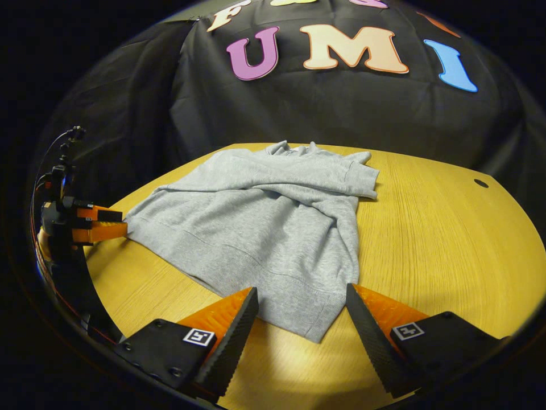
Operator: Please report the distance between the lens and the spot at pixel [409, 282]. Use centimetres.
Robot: Estimated at 12.3 centimetres.
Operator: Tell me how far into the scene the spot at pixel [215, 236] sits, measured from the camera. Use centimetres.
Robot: The camera is 21.6 centimetres from the spot at pixel [215, 236].
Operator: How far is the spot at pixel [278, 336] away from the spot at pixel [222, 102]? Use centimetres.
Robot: It comes to 95.7 centimetres.
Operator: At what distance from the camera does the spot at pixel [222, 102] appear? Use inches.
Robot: It's about 28.8 inches away.
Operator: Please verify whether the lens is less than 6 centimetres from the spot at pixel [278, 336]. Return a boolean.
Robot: False
